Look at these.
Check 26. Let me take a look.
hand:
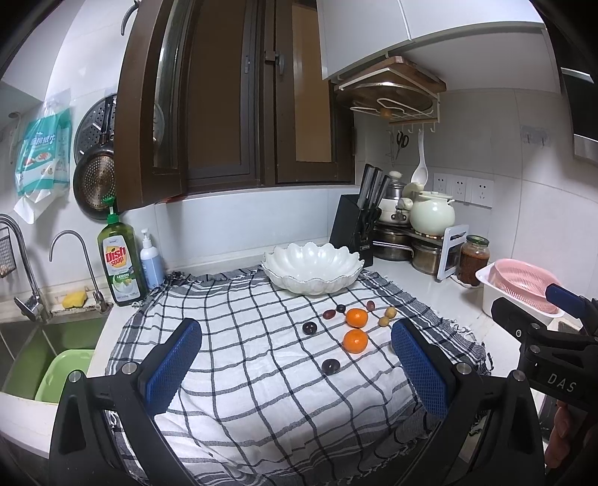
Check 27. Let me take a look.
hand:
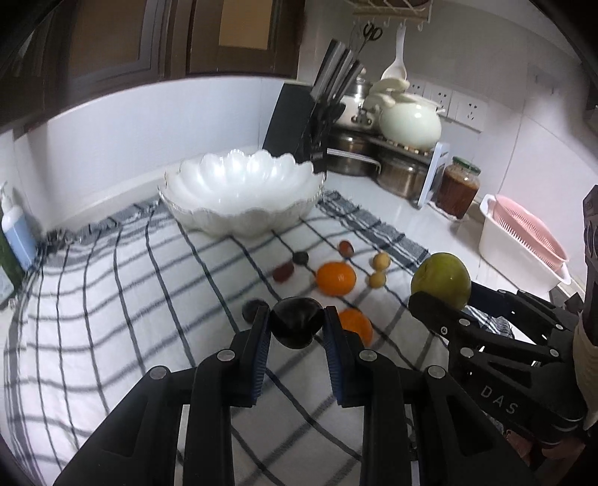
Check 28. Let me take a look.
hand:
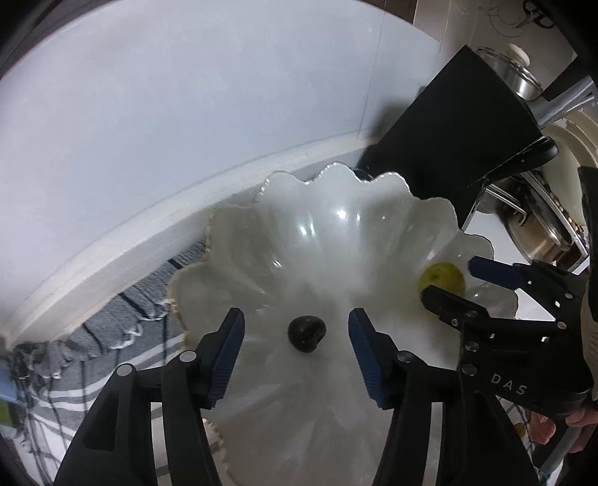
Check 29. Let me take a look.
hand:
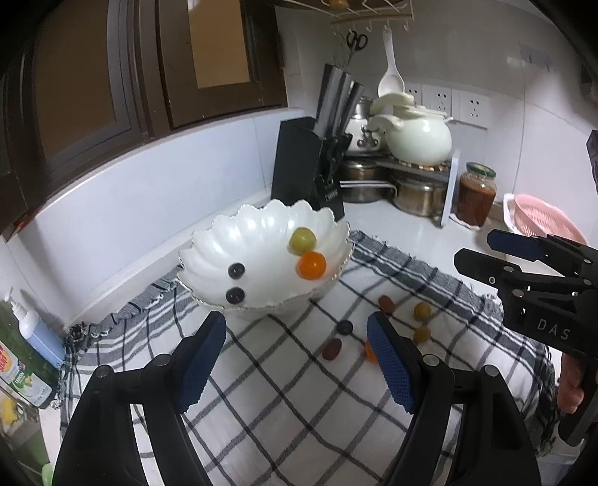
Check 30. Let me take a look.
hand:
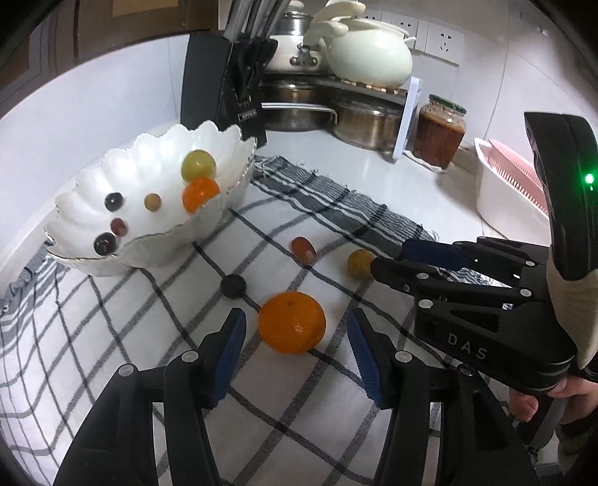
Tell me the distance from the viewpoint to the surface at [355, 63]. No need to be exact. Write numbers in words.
Two hundred sixty-seven millimetres
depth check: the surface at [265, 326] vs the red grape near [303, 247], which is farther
The red grape near [303, 247]
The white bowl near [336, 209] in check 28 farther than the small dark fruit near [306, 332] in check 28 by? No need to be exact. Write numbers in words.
Fifty-eight millimetres
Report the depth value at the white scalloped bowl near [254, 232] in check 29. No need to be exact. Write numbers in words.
Four hundred sixty-three millimetres
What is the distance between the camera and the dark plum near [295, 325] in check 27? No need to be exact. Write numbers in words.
One hundred nine millimetres
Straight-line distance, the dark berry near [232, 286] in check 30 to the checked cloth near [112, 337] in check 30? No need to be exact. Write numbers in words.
One hundred twenty-nine millimetres
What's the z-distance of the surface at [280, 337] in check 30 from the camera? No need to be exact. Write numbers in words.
One hundred thirty-eight millimetres
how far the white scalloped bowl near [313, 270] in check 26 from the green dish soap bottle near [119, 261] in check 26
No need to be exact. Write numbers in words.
Five hundred sixty-seven millimetres
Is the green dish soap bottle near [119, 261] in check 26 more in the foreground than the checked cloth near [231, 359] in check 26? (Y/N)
N
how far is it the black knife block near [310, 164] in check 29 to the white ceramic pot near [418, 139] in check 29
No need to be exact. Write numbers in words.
Two hundred thirty-two millimetres
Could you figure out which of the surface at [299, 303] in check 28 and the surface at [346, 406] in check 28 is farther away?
The surface at [299, 303] in check 28
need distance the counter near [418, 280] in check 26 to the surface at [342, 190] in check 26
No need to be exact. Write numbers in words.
Four hundred thirty-six millimetres
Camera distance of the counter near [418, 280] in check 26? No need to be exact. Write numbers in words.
Six hundred thirty millimetres
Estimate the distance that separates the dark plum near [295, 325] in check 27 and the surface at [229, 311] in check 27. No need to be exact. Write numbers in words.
One hundred fifty millimetres
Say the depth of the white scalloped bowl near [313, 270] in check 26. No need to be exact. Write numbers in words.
Seven hundred fifteen millimetres
